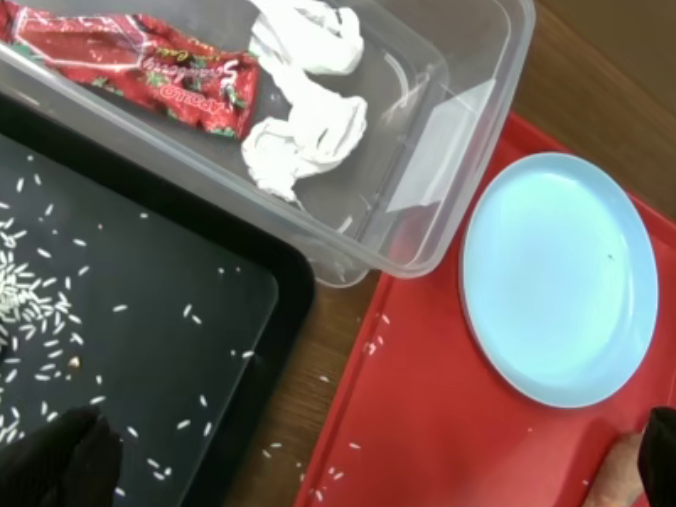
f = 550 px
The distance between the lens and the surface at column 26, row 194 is 29.3 centimeters.
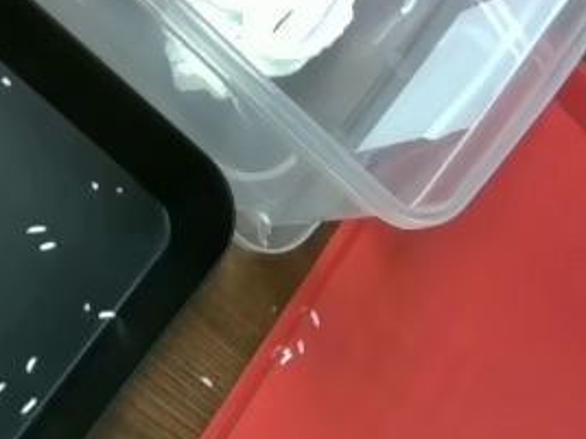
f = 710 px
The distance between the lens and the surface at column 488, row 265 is 35.3 centimeters.
